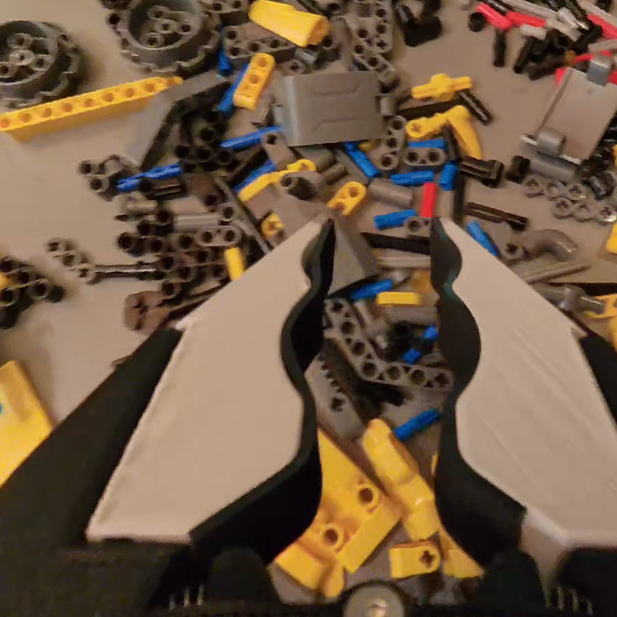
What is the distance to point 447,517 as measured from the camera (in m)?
0.07

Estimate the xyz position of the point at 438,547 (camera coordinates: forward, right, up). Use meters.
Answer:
(0.165, 0.042, -0.074)

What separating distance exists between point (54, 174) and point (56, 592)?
7.47 inches

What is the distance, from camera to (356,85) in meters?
0.19

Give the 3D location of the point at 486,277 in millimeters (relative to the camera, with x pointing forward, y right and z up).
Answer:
(105, 38, 7)

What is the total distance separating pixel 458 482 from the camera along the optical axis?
70mm

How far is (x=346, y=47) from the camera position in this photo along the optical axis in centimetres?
20.9

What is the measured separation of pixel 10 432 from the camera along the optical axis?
19.6cm

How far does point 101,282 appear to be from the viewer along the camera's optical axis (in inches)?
8.15

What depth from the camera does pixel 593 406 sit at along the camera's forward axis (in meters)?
0.08

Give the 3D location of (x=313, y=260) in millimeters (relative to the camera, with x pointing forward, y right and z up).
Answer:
(118, 2, 11)

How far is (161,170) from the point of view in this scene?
0.21 metres

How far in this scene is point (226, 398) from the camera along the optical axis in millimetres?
85
